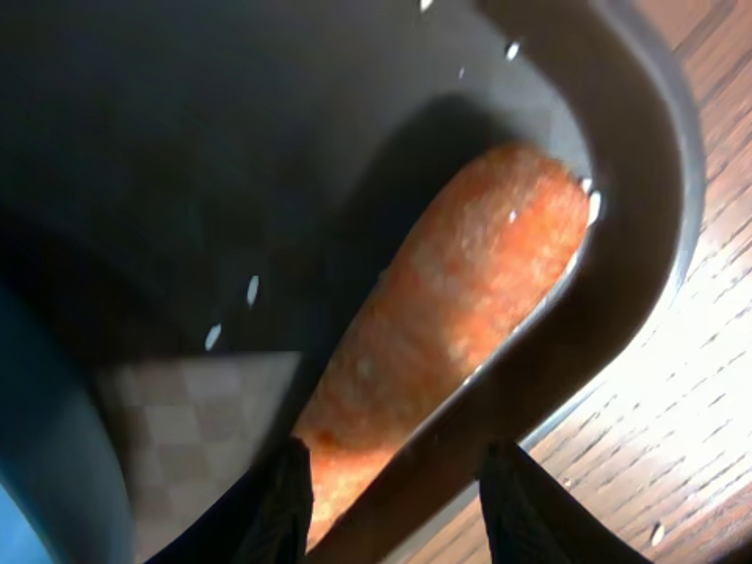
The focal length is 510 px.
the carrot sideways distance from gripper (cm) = 0.9 right
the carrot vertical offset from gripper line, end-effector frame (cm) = 2.5 up
